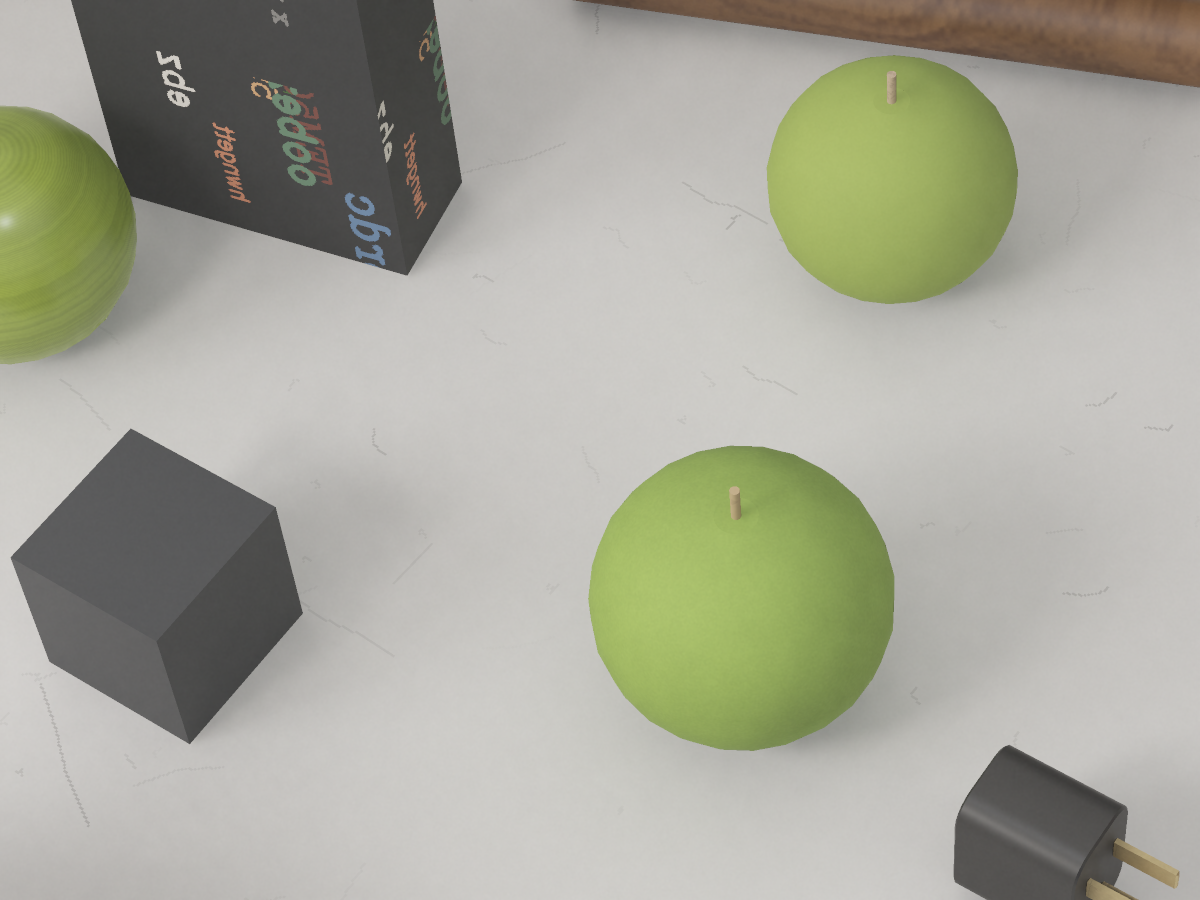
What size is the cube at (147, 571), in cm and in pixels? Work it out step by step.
Physical size ≈ 6.6 cm
Opposite edges: (64, 499), (256, 665)
Size in pixels = √((256 − 64)² + (665 − 499)²) = 254 px
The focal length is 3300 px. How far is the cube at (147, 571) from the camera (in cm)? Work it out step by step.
Depth = focal length × physical size ÷ size in pixels = 3300 × 6.6 ÷ 254 = 85.7 cm
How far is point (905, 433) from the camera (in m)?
0.888
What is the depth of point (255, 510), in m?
0.828
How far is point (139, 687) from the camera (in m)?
0.837
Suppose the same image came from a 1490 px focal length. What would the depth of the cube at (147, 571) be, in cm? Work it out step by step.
Depth = focal length × physical size ÷ size in pixels = 1490 × 6.6 ÷ 254 = 38.7 cm
